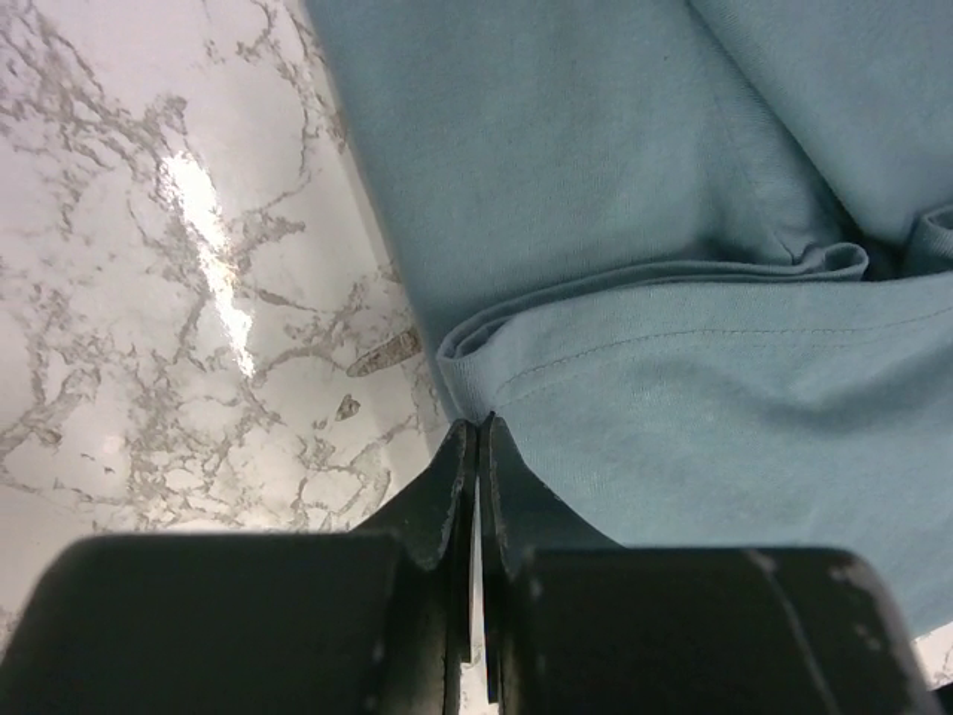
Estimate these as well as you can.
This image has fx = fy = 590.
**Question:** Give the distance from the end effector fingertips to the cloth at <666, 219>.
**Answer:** 0.077m

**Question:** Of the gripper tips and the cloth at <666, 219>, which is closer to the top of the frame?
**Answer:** the cloth at <666, 219>

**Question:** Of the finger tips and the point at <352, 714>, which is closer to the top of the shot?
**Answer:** the finger tips

